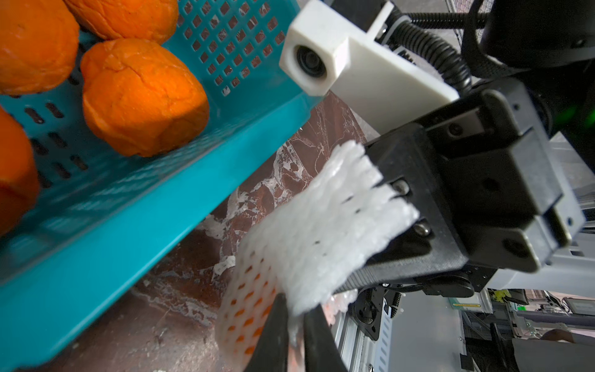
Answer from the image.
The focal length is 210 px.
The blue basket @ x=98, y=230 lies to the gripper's left.
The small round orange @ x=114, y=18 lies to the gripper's left.
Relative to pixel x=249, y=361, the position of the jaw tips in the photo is higher.
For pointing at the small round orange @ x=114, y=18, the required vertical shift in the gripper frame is up.
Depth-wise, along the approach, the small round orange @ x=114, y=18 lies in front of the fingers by 92 millimeters.
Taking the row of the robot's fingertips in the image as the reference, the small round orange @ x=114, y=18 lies above it.
